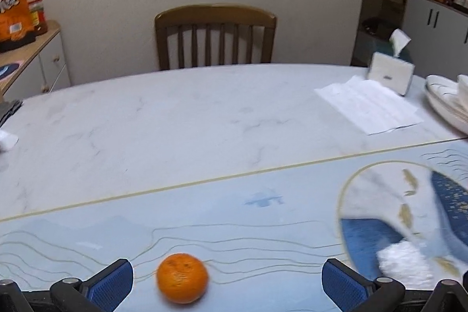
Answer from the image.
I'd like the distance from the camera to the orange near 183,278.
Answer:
The orange near 183,278 has a depth from the camera of 193 millimeters.
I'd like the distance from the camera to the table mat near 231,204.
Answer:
The table mat near 231,204 has a depth from the camera of 284 millimeters.
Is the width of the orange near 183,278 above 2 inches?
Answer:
No
